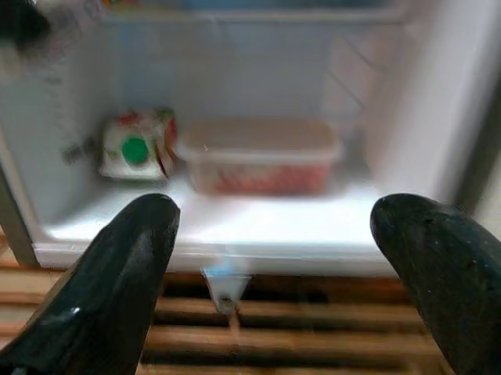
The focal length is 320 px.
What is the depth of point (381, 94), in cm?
39.4
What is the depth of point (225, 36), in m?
0.391
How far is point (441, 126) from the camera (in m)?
0.266
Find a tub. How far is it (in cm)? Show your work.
Location: (258, 156)
Endpoints: (179, 157), (339, 157)
Span in the image = 339 - 179 = 160 px
Actual span: about 17.5 cm
Distance from the camera = focal length * actual span / span in the image = 320 * 17.5 / 160 = 35.0 cm
